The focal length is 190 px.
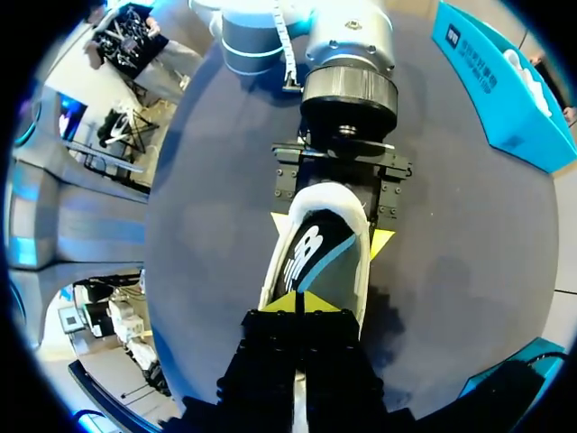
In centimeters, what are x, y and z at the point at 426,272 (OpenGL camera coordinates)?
(15.5, -6.3, -19.1)

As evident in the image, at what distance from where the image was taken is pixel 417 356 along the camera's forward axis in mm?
175

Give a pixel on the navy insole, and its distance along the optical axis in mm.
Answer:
(315, 253), 117 mm

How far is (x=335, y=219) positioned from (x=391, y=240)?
0.391ft

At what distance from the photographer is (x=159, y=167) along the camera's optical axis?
0.994ft

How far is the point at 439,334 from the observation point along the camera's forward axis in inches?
6.82

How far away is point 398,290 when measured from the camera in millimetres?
196

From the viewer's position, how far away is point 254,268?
235 millimetres

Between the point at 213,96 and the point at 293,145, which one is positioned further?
the point at 213,96

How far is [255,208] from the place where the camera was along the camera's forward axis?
244 millimetres

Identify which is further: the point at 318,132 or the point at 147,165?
the point at 147,165

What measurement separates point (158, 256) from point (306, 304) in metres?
0.32

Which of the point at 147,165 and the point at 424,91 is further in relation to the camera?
the point at 147,165

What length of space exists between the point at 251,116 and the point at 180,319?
1.207 ft

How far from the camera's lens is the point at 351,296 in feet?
0.41

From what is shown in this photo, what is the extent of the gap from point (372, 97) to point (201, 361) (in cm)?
41.7

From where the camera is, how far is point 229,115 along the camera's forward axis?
0.909 feet

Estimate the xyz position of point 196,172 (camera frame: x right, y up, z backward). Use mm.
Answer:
(-175, 82, -275)
